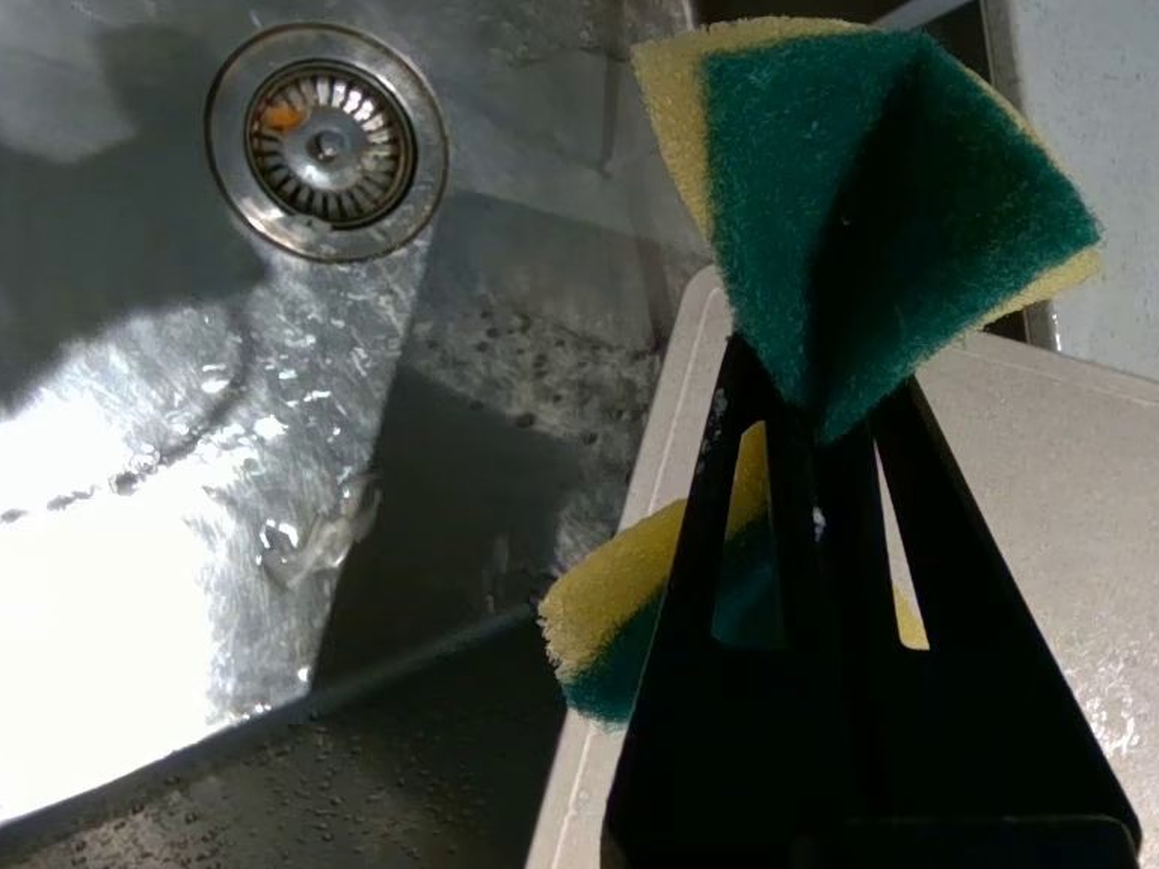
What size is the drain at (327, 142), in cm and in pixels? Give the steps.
Real span ≈ 11.6 cm
Edges: (209, 142), (444, 142)
Span in pixels = 444 − 209 = 235 px
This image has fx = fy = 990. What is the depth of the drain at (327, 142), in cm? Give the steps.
Depth = focal length × real span ÷ span in pixels = 990 × 11.6 ÷ 235 = 48.9 cm
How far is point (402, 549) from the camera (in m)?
0.523
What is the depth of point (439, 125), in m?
0.537
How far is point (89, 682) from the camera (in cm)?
44.0
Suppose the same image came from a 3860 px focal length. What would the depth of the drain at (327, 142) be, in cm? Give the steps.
Depth = focal length × real span ÷ span in pixels = 3860 × 11.6 ÷ 235 = 190.5 cm
